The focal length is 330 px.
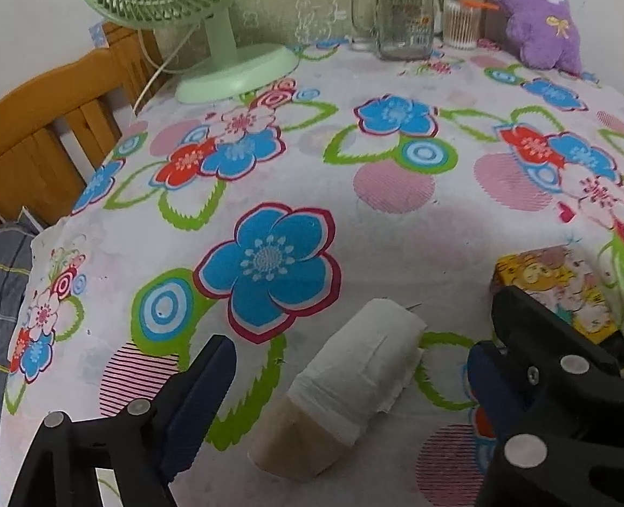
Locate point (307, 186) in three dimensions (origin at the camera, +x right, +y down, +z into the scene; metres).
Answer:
(-0.003, -0.045, 0.222)

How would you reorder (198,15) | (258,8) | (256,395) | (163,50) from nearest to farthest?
(256,395)
(198,15)
(258,8)
(163,50)

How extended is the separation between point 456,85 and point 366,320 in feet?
0.976

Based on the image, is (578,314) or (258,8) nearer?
(578,314)

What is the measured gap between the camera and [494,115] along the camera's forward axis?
0.831 ft

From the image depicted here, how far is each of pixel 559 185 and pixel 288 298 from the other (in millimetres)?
203

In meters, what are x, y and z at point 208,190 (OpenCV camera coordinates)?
(-0.078, -0.047, 0.238)

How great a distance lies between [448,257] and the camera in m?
0.168

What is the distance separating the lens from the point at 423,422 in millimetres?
119

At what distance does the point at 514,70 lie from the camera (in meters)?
0.328

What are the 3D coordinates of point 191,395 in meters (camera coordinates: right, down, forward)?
(-0.034, 0.039, 0.082)

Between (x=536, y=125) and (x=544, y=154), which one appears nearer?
(x=544, y=154)

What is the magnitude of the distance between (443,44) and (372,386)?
50.1cm

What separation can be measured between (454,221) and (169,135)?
292mm

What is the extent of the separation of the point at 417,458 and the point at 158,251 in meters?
0.191

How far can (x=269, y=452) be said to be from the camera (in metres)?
0.103

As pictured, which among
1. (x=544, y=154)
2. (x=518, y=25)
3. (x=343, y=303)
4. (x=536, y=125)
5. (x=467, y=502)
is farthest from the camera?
(x=518, y=25)

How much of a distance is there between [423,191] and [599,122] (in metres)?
0.262

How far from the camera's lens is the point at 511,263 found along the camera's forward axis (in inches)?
5.22

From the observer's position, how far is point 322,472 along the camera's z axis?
11.3cm

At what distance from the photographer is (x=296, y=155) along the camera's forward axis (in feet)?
0.814

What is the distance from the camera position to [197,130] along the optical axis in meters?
0.310
